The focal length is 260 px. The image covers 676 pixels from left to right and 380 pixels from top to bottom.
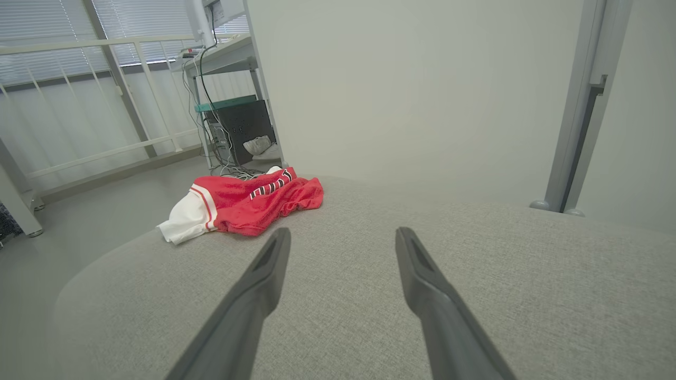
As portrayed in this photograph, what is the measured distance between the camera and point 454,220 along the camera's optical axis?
326 mm

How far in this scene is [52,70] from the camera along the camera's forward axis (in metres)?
1.874

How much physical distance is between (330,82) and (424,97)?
32.4 centimetres

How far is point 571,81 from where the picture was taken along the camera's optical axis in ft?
1.553

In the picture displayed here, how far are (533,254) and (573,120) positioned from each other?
0.431 metres

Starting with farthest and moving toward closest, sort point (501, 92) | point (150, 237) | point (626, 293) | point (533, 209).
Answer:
point (501, 92), point (150, 237), point (533, 209), point (626, 293)

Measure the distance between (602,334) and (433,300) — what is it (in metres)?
0.190

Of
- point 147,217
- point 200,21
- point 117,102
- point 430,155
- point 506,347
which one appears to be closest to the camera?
point 506,347

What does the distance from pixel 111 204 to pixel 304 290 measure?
2.344m

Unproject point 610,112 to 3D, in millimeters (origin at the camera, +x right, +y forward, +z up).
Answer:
(491, 444, 178)

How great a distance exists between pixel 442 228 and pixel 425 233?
0.076ft

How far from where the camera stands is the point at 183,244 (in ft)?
1.238

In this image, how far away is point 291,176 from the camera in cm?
44.5

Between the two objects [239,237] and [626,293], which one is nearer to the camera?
[626,293]

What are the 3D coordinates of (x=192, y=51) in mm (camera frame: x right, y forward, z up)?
(-880, 1547, 966)

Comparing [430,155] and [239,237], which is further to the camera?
[430,155]

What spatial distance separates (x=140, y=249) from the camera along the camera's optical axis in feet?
1.301

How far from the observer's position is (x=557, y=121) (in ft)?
1.683

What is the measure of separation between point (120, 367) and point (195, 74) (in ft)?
6.284

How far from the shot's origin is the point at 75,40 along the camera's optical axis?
1.889m

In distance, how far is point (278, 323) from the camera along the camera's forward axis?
22.3cm

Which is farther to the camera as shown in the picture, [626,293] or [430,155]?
[430,155]

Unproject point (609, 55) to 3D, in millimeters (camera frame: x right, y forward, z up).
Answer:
(466, 416, 267)
